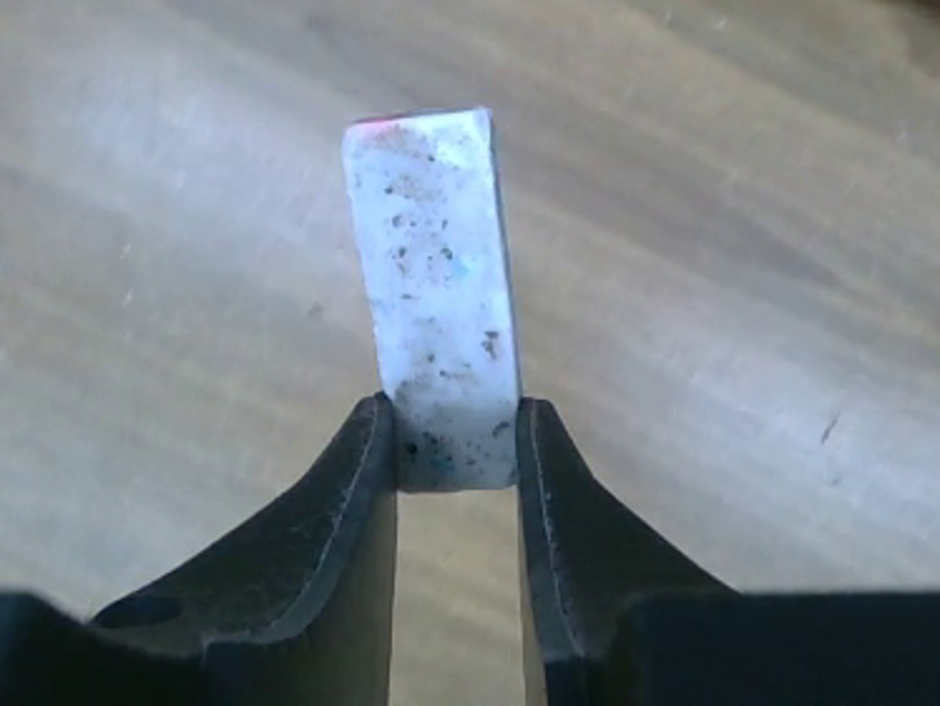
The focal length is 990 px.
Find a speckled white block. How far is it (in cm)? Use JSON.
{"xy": [423, 174], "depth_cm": 13.4}
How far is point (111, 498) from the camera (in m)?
0.251
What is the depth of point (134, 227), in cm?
25.5
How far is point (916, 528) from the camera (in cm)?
25.5
